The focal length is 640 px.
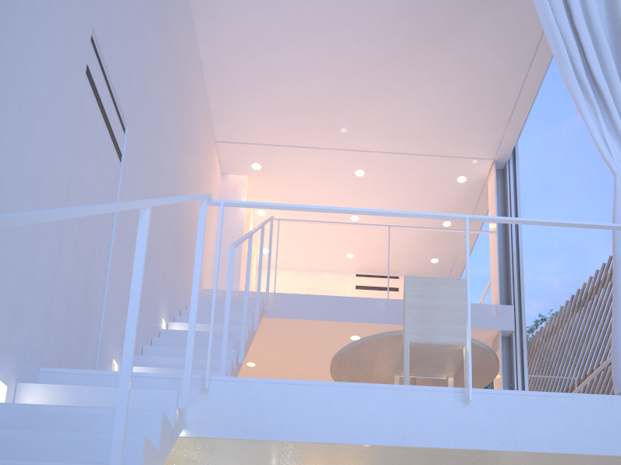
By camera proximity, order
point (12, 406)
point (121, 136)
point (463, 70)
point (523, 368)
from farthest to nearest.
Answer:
point (463, 70), point (523, 368), point (121, 136), point (12, 406)

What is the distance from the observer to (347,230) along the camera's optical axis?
5.13 m

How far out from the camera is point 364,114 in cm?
425

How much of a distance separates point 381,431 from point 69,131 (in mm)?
1167

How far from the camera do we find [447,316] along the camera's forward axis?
6.21 ft

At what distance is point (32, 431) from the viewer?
1197 millimetres

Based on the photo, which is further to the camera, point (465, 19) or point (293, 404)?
point (465, 19)

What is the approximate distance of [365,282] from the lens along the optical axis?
5.51 meters

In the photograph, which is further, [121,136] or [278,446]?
[121,136]

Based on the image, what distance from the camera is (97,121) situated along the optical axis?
2252 millimetres

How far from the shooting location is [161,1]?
315 centimetres

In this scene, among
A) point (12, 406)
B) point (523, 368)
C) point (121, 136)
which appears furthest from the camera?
point (523, 368)

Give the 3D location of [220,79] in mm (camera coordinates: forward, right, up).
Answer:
(4124, -485, 770)

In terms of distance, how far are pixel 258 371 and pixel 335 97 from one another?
1.71 metres

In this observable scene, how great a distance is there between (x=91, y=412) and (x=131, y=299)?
370mm

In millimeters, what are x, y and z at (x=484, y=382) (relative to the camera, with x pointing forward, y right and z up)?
(2356, 648, -520)

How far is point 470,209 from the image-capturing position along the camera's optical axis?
4859 mm

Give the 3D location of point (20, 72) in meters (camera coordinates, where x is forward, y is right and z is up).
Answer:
(1.71, -0.64, 0.32)

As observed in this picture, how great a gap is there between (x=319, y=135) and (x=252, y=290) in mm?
1300

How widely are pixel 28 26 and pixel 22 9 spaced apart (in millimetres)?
36

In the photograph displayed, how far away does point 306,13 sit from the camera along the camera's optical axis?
149 inches

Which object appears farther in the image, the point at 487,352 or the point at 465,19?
the point at 465,19

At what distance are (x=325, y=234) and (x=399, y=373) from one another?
3187 millimetres
